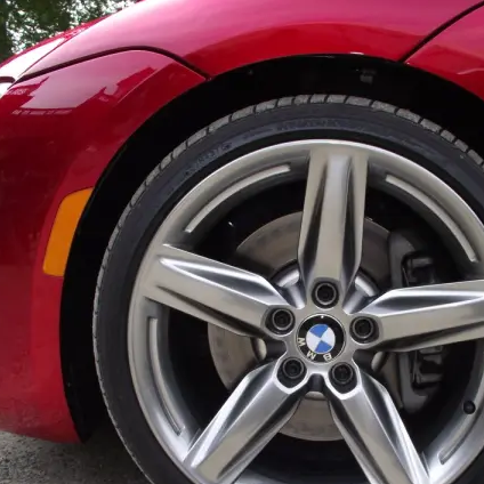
1. Depth estimate for the black tire, please. (Unit: metres) Leave out the unit.
1.1
2. Tell me the width of the brake rotor in the real world. (Unit: metres) Leave out the unit.
0.3
